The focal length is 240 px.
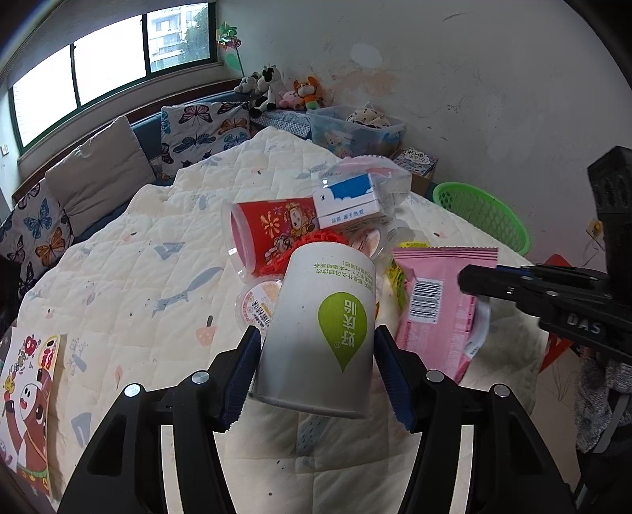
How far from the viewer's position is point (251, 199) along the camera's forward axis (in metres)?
0.377

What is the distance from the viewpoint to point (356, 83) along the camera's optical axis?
1.029 meters

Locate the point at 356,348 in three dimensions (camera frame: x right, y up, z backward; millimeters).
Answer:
(17, -32, -95)

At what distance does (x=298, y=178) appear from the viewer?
42.4 centimetres

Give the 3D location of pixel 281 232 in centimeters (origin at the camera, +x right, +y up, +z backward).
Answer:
(-3.4, 3.7, -24.2)

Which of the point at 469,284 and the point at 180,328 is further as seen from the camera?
the point at 180,328

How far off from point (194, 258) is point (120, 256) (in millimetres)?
148

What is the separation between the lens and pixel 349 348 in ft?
0.305

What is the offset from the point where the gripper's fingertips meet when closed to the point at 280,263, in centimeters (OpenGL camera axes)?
(-3.0, 4.0, -8.3)

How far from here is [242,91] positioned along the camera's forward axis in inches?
51.39

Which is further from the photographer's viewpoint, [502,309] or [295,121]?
[295,121]

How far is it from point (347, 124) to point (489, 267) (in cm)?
102.7

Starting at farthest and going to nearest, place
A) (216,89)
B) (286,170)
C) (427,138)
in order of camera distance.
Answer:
(216,89) > (427,138) > (286,170)

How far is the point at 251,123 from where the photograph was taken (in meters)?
1.401

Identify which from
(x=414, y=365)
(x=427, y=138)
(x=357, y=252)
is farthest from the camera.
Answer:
(x=427, y=138)

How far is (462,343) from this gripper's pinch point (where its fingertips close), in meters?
0.100

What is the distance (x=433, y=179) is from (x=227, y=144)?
115.4cm

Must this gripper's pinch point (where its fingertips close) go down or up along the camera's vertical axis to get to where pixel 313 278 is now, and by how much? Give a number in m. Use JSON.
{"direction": "up", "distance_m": 0.031}

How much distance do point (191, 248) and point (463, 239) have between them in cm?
40.2

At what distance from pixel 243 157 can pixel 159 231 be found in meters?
0.252

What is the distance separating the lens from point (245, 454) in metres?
0.151

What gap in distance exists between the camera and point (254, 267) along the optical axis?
23.4cm

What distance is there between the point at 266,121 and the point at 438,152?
1061 millimetres

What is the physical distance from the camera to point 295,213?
25.3cm

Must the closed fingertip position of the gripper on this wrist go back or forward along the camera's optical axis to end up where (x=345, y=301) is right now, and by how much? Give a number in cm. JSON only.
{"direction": "back", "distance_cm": 2.6}

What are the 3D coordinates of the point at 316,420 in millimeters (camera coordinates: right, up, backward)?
(1, -125, -174)

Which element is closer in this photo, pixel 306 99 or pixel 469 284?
pixel 469 284
